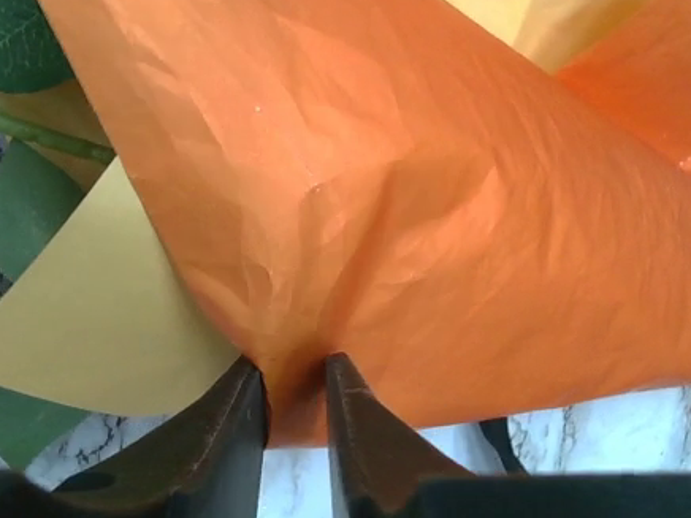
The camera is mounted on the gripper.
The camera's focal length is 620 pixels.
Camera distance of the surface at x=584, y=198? approx. 17.5cm
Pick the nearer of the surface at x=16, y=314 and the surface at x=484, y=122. the surface at x=16, y=314
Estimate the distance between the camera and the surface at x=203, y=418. approx. 9.8cm
